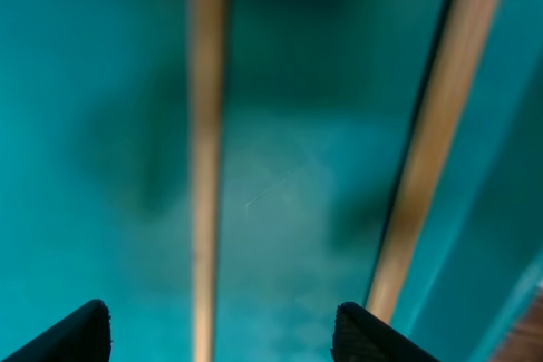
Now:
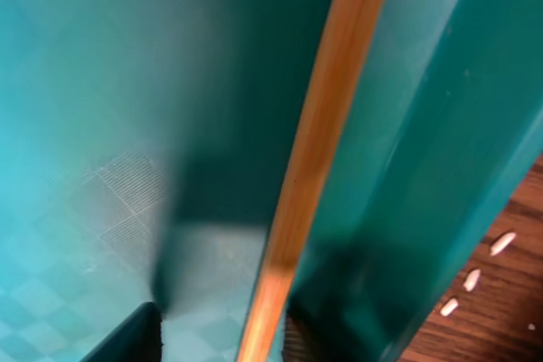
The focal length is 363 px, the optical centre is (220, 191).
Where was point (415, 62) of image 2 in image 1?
[505, 98]
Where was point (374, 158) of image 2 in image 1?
[471, 172]
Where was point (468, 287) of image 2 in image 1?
out of view
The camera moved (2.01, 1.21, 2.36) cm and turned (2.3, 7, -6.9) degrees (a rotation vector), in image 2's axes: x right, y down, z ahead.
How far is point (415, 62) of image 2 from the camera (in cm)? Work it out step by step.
In image 1: (505, 98)
Lens distortion: small
With the camera's turn undone = (505, 98) rotated by (-2.3, -7, 6.9) degrees = (445, 149)
Parallax in y = 149 − 62 = 87 px
Pixels from centre = 149 − 191 = -42 px
Depth = (focal length × move down − pixels from centre × move ahead) ÷ parallax = (363 × 1.21 − (-42) × 2.36) ÷ 87 = (439.23 − (-99.12)) ÷ 87 = 538.35 ÷ 87 = 6.2 cm
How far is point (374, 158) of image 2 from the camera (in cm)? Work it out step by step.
In image 1: (471, 172)
Lens distortion: small
With the camera's turn undone = (471, 172) rotated by (-2.3, -7, 6.9) degrees = (410, 213)
Parallax in y = 213 − 158 = 55 px
Pixels from centre = 213 − 191 = 22 px
Depth = (focal length × move down − pixels from centre × move ahead) ÷ parallax = (363 × 1.21 − 22 × 2.36) ÷ 55 = (439.23 − 51.92) ÷ 55 = 387.31 ÷ 55 = 7.0 cm
